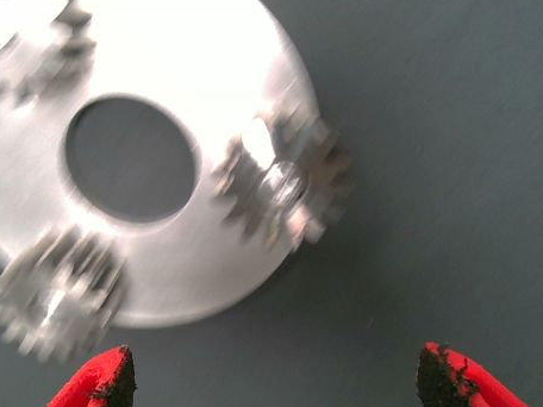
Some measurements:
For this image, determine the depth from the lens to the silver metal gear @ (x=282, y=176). 0.124 metres
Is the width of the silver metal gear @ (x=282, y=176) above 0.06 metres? no
